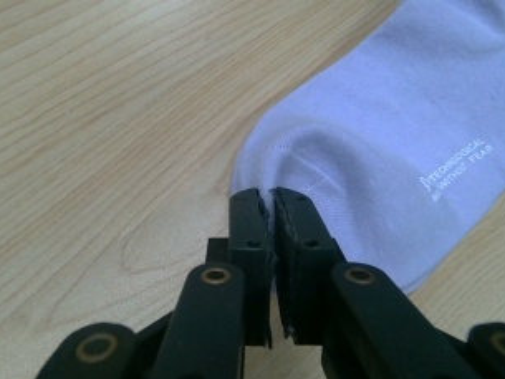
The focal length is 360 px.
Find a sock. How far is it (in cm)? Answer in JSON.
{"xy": [409, 133], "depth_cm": 12.8}
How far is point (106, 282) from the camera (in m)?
0.121
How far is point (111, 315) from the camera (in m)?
0.117
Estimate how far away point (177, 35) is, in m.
0.164
